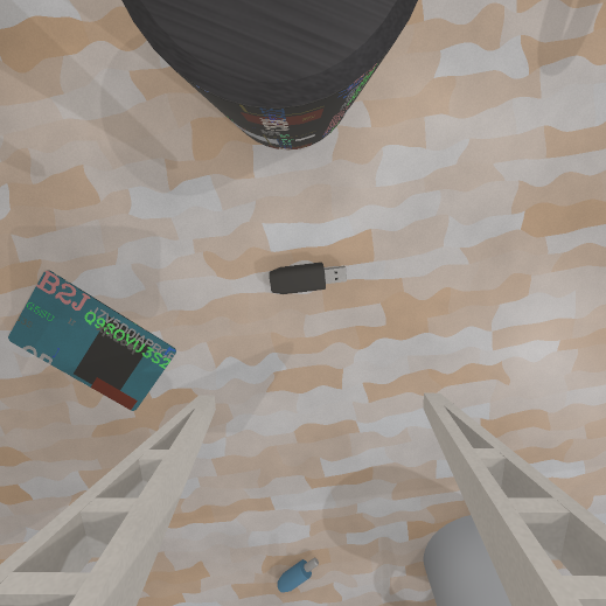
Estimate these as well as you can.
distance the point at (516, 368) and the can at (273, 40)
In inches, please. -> 9.2 inches
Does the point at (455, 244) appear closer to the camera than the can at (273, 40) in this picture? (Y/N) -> N
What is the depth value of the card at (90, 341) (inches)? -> 8.8 inches
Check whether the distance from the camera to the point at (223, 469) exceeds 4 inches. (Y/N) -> Y
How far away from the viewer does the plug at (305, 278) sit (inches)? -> 8.0 inches
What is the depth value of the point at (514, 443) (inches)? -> 9.9 inches
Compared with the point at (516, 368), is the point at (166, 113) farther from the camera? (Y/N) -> N
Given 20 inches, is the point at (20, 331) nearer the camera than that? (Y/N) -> Y
